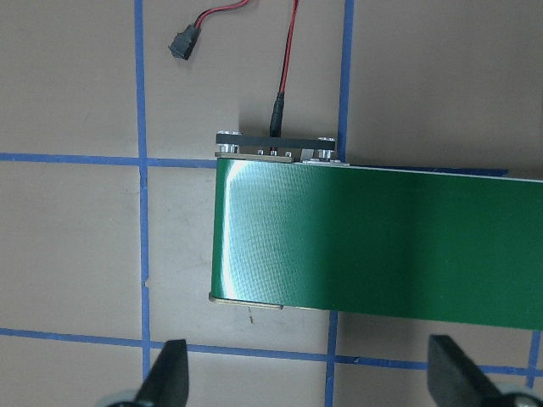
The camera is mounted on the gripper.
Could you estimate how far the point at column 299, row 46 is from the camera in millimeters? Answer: The depth is 438 mm.
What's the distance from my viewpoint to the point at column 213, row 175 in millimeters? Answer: The depth is 468 mm.
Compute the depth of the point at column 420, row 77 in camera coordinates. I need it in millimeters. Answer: 431 mm, roughly.
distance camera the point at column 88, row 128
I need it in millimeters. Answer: Roughly 474 mm.
